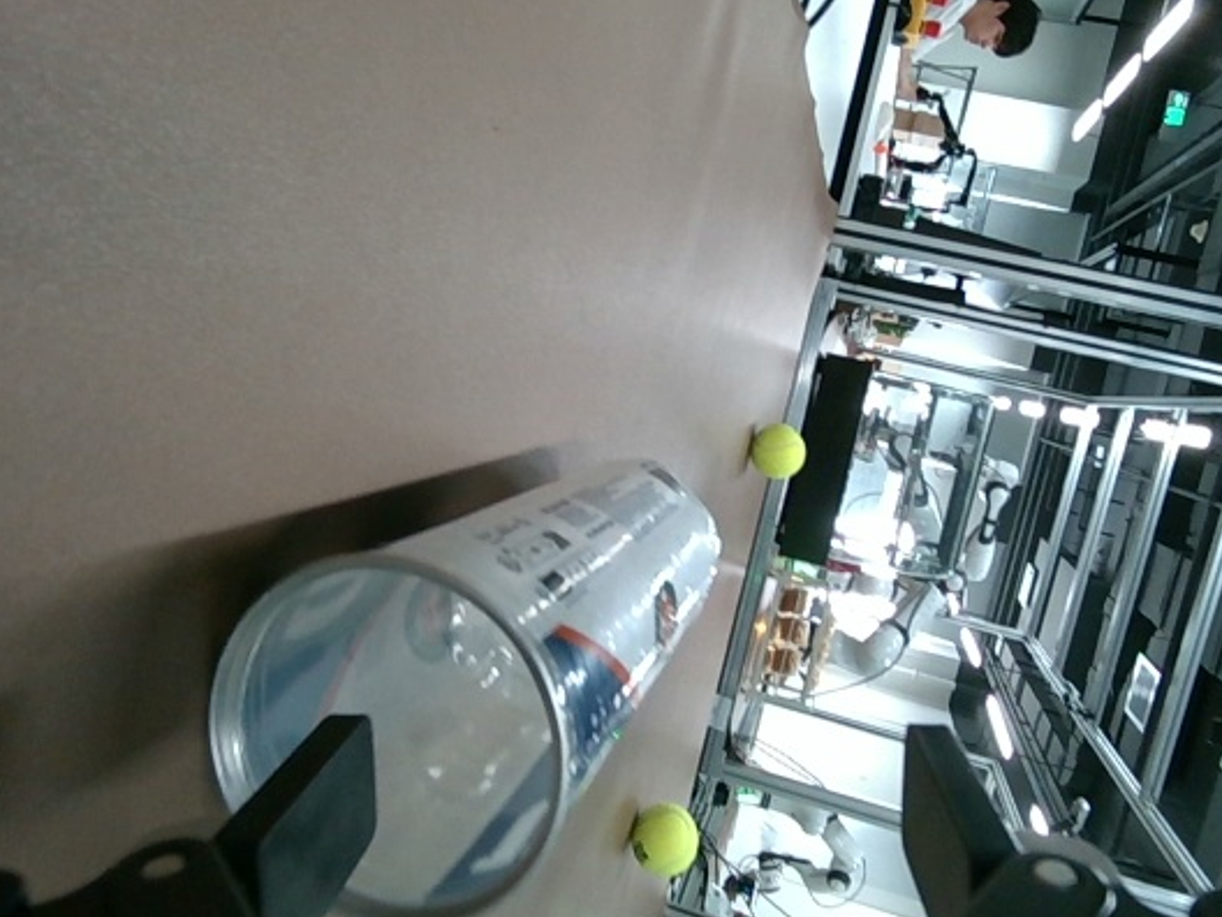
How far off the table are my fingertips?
8.9 centimetres
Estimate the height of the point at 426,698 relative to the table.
2.7 centimetres
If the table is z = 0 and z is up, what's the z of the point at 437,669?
2.6 centimetres
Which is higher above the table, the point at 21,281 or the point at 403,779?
The point at 403,779
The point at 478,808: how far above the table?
5.0 centimetres
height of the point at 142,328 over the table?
0.0 centimetres
